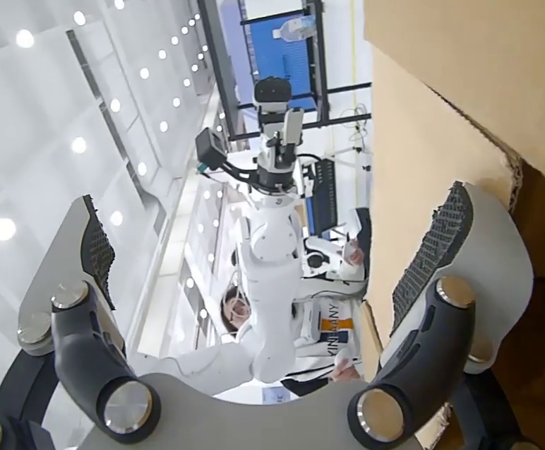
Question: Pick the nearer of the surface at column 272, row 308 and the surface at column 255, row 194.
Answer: surface at column 255, row 194

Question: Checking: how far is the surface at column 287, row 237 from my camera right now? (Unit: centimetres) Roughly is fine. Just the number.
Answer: 55

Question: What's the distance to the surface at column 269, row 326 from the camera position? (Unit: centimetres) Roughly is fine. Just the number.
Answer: 67

